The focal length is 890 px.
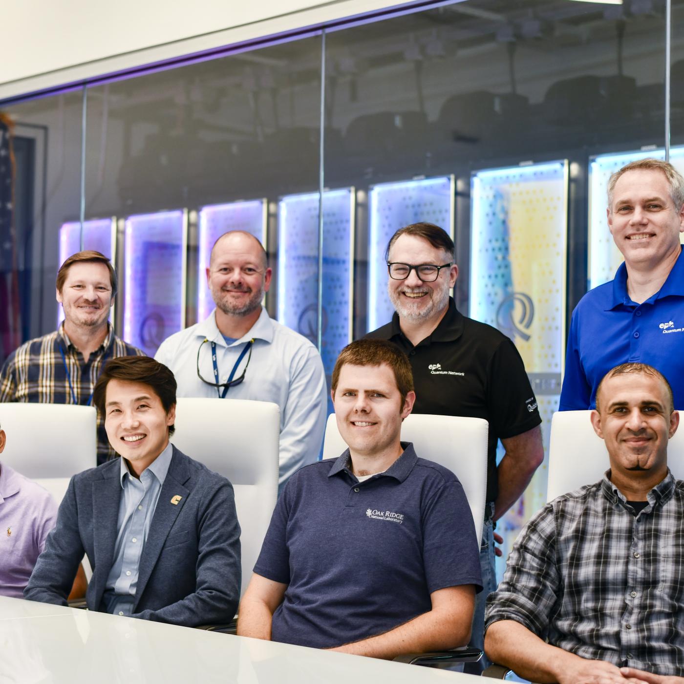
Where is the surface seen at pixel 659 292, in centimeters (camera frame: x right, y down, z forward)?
(86, -13, 241)

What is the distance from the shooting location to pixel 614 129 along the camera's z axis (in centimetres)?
424

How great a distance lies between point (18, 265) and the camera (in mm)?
6168

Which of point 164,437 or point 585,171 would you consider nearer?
point 164,437

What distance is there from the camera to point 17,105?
5965 mm

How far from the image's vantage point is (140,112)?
6031mm

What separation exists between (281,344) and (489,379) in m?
0.82

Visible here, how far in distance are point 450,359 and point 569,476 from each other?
23.7 inches

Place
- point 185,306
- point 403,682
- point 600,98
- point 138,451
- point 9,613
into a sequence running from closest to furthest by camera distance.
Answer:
point 403,682 → point 9,613 → point 138,451 → point 600,98 → point 185,306

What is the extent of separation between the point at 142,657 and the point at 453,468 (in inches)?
40.7

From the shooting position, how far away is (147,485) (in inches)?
92.6

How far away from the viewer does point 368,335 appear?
2812 mm

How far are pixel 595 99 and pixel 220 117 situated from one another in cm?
245

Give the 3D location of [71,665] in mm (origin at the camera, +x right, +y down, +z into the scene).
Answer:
(-459, 548, 1507)

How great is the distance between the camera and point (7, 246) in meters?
6.18

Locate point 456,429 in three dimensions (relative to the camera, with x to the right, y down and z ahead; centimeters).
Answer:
(30, 23, 233)

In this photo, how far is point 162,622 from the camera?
6.95 feet

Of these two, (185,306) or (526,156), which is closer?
(526,156)

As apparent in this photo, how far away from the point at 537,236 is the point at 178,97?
271cm

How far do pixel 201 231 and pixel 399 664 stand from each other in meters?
4.50

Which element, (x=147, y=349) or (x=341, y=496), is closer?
(x=341, y=496)

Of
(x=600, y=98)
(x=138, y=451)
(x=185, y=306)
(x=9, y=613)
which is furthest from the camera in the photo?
(x=185, y=306)

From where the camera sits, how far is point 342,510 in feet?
7.16
